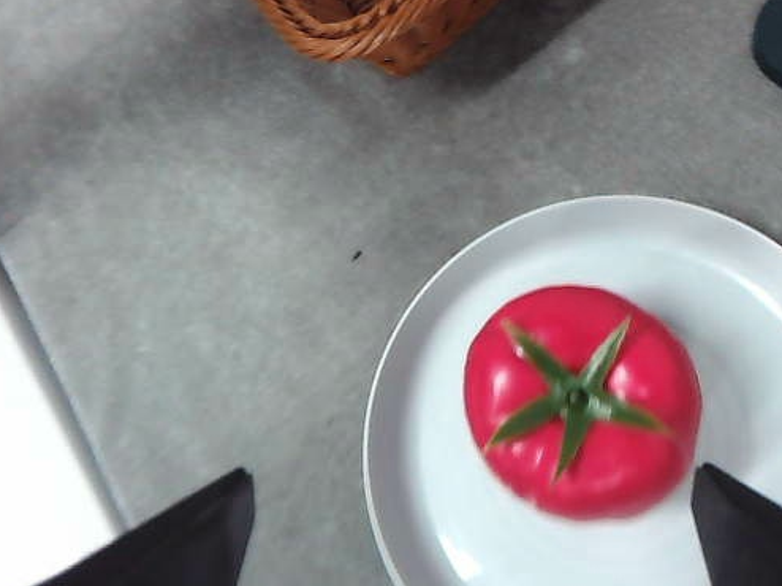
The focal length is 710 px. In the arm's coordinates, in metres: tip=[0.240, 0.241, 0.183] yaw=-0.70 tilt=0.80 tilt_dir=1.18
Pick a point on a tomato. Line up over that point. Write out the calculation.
Tomato: at (583, 399)
Going straight down, the gripper lands at: (598, 552)
Error right in the picture ≈ 0.006 m (measured parallel to the ground, though from here the point appears left of the landing spot)
Error up in the picture ≈ 0.039 m
Picture right, in the arm's axes = (cos(yaw), sin(yaw)) = (cos(-0.70), sin(-0.70)) = (0.765, -0.644)
Picture up, in the arm's axes = (-sin(yaw), cos(yaw)) = (0.644, 0.765)
Move = error right × picture right + error up × picture up = 0.006 × (0.765, -0.644) + 0.039 × (0.644, 0.765) = (0.030, 0.026) m
Goal = tip + move = (0.240, 0.241) + (0.030, 0.026) = (0.270, 0.267) m
Distance to move = √(0.030² + 0.026²) = 0.040 m
Lined up already (within 0.02 m)? 0.040 ≥ 0.02, so no
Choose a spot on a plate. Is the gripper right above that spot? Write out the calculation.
Plate: at (778, 352)
Going straight down, the gripper lands at: (598, 552)
Error right in the picture ≈ 0.070 m
Error up in the picture ≈ 0.068 m
Picture right, in the arm's axes = (cos(yaw), sin(yaw)) = (cos(-0.70), sin(-0.70)) = (0.765, -0.644)
Picture up, in the arm's axes = (-sin(yaw), cos(yaw)) = (0.644, 0.765)
Move = error right × picture right + error up × picture up = 0.070 × (0.765, -0.644) + 0.068 × (0.644, 0.765) = (0.097, 0.007) m
Goal = tip + move = (0.240, 0.241) + (0.097, 0.007) = (0.337, 0.248) m
Distance to move = √(0.097² + 0.007²) = 0.097 m
Lined up (within 0.02 m)? 0.097 ≥ 0.02, so no
